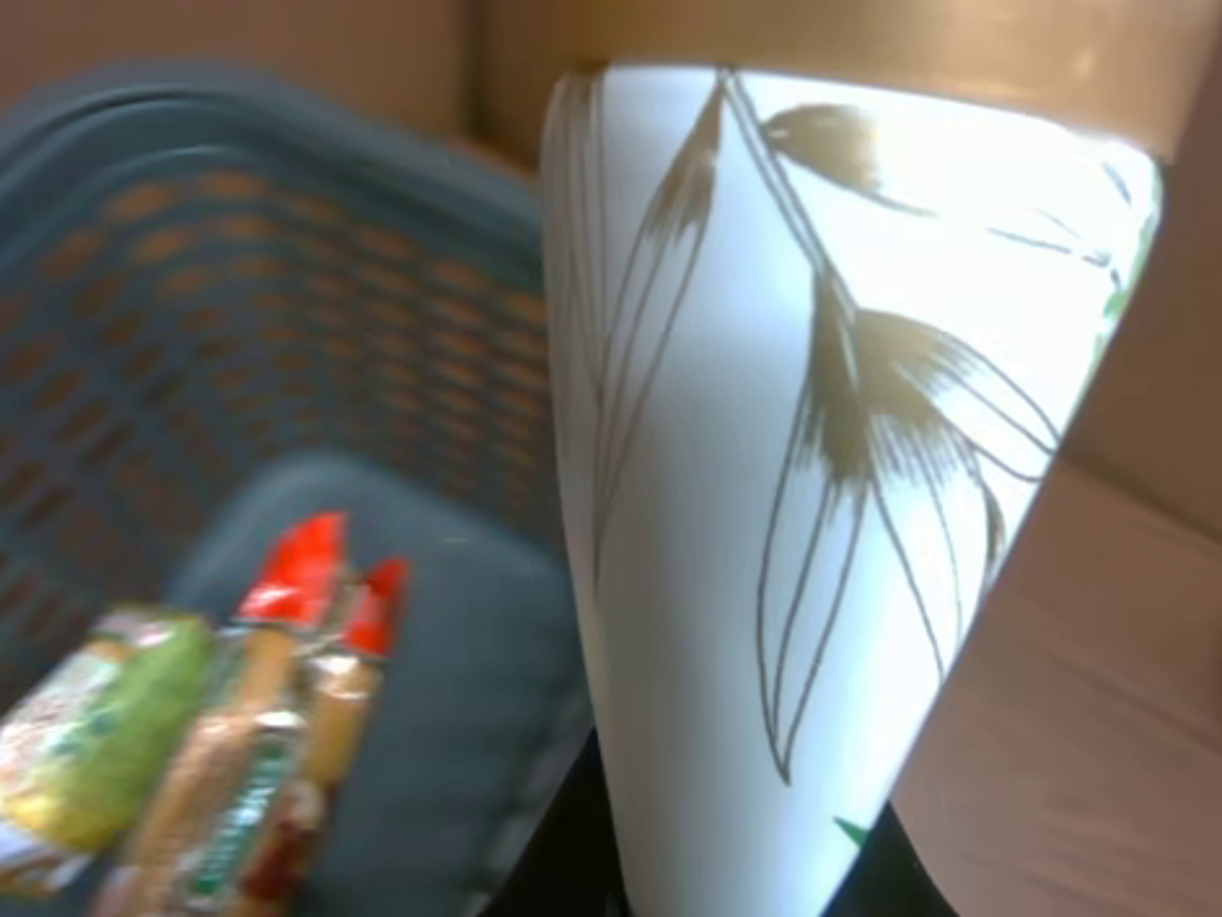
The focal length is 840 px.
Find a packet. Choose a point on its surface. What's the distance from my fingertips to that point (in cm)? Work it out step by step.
Where the fingertips would meet: at (688, 766), depth ≈ 9.5 cm
Packet: at (76, 752), depth ≈ 37.9 cm
Ahead = object depth - fingertip depth = 37.9 - 9.5 = 28.4 cm
Right of the fingertips ≈ -28.2 cm
Down from the fingertips ≈ 9.6 cm
Distance = sqrt(ahead^2 + right^2 + down^2) = sqrt(28.4^2 + (-28.2)^2 + 9.6^2) = 41.2 cm
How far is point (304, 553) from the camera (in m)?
0.444
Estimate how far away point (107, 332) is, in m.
0.349
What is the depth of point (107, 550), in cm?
40.8
